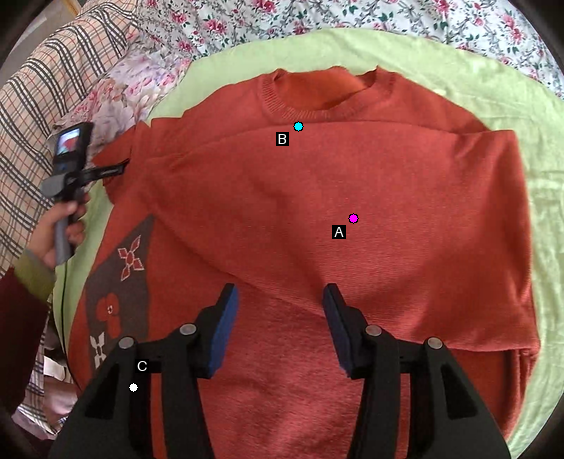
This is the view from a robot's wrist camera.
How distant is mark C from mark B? 21.6 centimeters
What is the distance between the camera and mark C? 4.6 centimeters
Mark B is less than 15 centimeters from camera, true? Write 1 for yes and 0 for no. 0
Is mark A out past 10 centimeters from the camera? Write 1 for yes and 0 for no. 1
